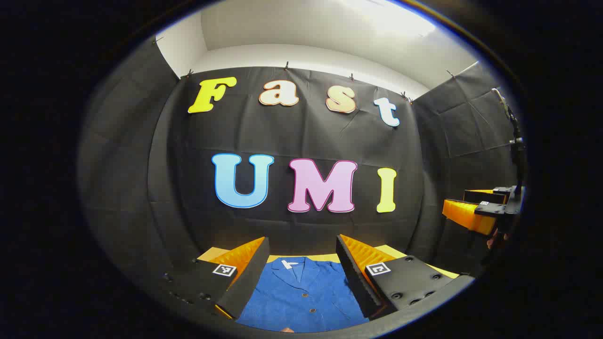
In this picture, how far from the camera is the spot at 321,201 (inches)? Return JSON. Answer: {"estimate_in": 30.5}
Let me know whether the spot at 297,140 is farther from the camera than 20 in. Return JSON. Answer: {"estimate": true}
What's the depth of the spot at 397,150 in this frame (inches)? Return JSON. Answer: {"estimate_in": 32.5}
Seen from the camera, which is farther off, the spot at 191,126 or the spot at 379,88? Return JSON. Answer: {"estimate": "spot at 379,88"}
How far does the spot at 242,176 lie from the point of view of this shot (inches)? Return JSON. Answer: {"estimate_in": 29.8}
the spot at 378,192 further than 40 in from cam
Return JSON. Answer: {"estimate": false}
